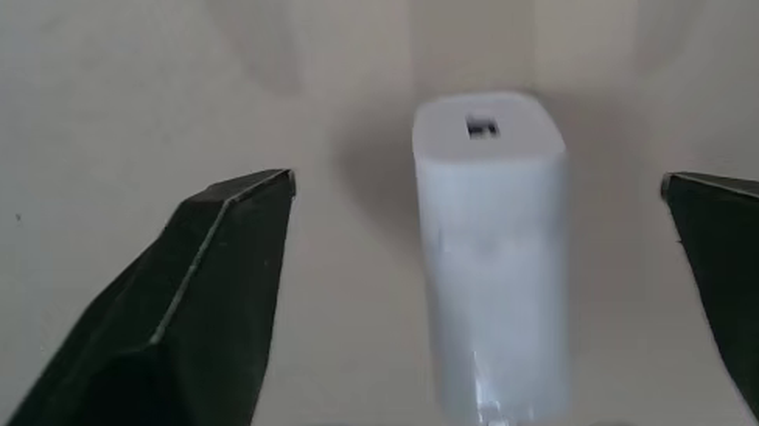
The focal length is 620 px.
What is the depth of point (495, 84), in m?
0.120
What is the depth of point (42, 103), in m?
0.119
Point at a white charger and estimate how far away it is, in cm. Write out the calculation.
Pixel: (489, 252)
Edges: (425, 271), (566, 257)
Span in pixels = √((566 − 425)² + (271 − 257)²) = 142 px
True span ≈ 2.2 cm
Depth = focal length × true span / span in pixels = 620 × 2.2 / 142 = 9.6 cm
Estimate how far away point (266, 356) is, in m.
0.087
